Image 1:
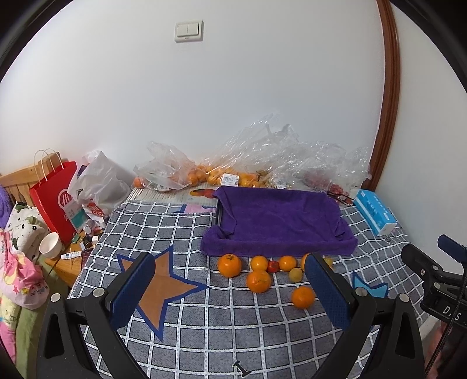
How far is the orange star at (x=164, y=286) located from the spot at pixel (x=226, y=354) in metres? 0.160
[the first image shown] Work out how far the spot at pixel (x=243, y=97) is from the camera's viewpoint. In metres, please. 0.499
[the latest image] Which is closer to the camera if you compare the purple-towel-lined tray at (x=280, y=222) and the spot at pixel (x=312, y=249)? spot at pixel (x=312, y=249)
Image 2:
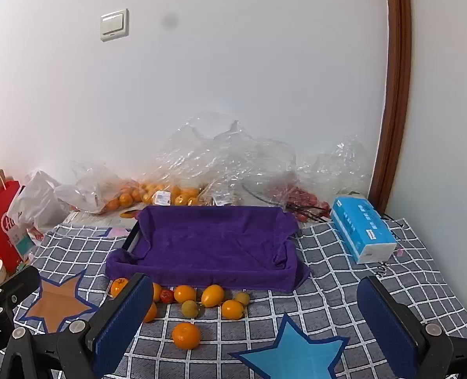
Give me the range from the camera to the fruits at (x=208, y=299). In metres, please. 0.347
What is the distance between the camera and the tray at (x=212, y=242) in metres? 0.491
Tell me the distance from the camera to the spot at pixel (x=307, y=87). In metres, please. 0.591
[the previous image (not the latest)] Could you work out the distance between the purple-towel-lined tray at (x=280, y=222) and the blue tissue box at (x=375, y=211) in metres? 0.304
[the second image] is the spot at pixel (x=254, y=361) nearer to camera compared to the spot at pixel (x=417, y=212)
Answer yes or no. Yes.
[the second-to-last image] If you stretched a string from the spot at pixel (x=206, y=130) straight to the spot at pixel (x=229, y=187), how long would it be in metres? 0.222
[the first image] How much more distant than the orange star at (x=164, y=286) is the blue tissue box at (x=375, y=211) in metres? 0.120
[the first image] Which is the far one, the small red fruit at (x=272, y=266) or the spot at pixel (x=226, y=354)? small red fruit at (x=272, y=266)
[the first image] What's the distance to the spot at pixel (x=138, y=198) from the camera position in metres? 0.495
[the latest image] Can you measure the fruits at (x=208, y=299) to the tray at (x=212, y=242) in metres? 0.156
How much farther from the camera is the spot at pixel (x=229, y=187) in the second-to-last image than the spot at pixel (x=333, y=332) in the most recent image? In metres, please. 0.215
